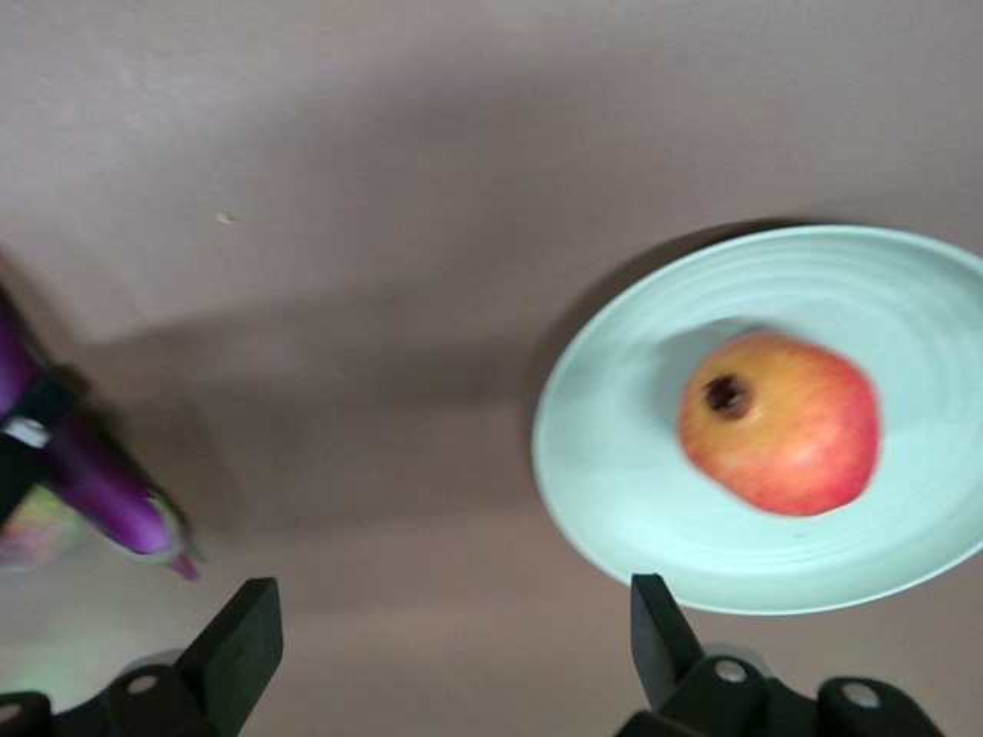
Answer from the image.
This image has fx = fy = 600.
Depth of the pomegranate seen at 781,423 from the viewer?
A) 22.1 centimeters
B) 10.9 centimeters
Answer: A) 22.1 centimeters
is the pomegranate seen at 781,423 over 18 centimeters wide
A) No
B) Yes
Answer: A) No
